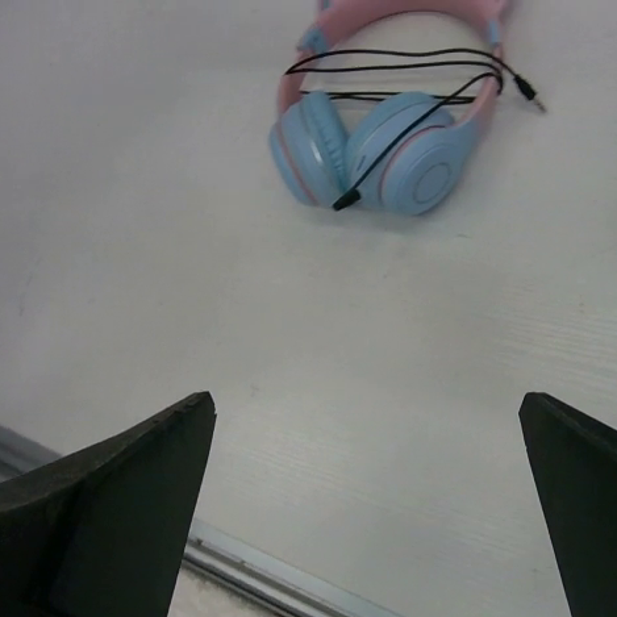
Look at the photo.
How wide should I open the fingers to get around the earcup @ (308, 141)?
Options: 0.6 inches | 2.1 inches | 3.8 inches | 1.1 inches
2.1 inches

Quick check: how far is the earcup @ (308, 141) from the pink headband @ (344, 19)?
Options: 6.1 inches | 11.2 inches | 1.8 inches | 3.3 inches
6.1 inches

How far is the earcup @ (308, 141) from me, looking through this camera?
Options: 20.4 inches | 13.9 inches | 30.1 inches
13.9 inches

